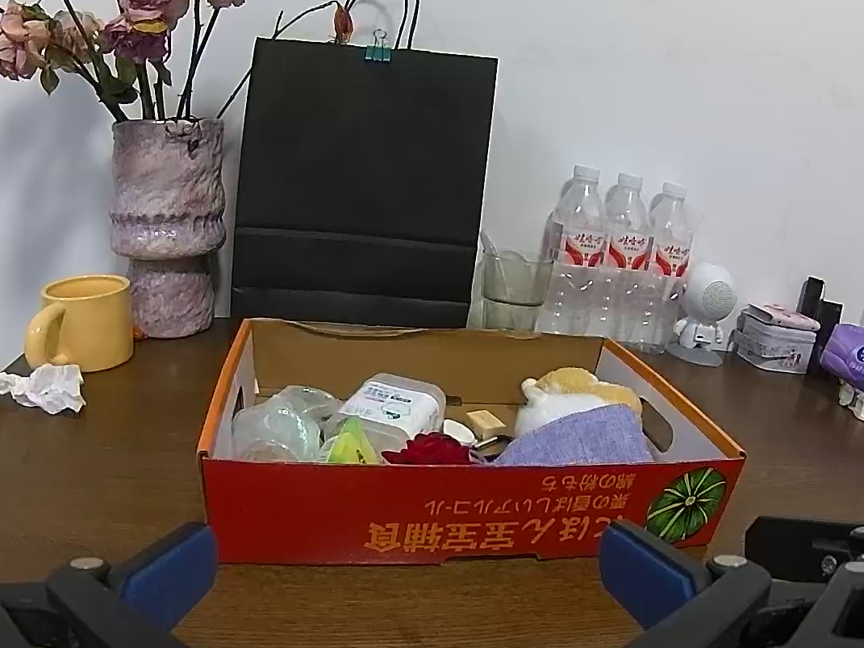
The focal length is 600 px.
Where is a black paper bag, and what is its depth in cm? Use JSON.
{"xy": [364, 186], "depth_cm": 58.1}
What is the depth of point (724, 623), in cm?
7.1
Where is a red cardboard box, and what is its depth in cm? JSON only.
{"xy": [460, 516], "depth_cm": 31.6}
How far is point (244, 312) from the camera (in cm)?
60.8
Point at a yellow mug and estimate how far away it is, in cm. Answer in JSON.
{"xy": [85, 323], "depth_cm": 50.3}
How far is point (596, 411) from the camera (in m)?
0.40
